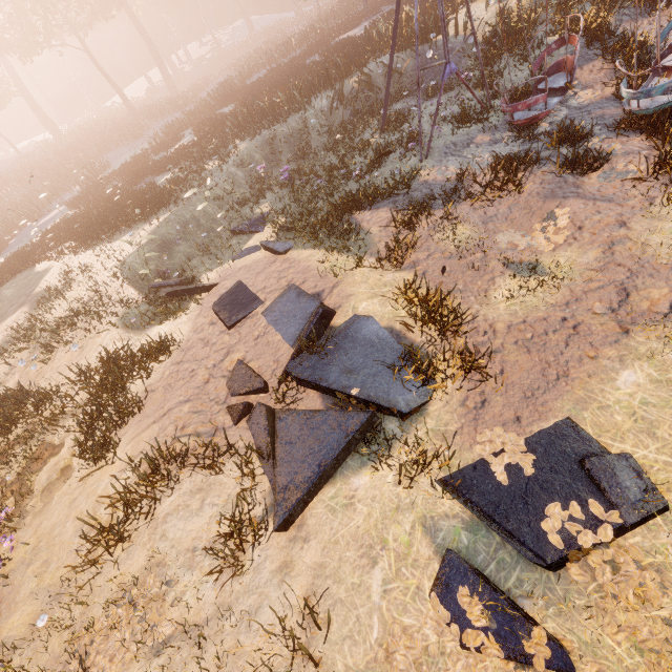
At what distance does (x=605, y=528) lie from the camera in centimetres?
317

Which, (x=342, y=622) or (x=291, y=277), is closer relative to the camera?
(x=342, y=622)

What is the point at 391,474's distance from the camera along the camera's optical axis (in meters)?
4.38

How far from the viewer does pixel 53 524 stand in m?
5.66

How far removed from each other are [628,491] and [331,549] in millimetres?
3207

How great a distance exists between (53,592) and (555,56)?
1718 cm

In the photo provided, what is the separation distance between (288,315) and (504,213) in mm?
5224

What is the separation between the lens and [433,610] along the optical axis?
3.37 meters

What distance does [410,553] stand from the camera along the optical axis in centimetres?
374

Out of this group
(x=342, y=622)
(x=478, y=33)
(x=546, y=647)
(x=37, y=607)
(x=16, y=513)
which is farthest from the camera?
(x=478, y=33)

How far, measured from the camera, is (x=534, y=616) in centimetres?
307

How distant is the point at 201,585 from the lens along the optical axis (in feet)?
14.0

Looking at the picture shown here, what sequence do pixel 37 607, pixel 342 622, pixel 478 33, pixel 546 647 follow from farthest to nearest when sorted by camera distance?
pixel 478 33
pixel 37 607
pixel 342 622
pixel 546 647

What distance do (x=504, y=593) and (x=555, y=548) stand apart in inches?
25.8

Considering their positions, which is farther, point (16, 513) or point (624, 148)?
point (624, 148)

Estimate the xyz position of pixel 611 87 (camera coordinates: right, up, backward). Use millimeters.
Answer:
(7094, 6392, -8648)

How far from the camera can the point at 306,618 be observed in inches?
146

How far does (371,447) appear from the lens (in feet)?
15.5

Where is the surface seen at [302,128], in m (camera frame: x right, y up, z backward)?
(-1.42, 8.89, -14.40)

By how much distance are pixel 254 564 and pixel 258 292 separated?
5931mm

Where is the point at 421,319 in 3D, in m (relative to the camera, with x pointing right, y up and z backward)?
(1.37, 0.26, -5.39)

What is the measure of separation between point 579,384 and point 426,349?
204 centimetres
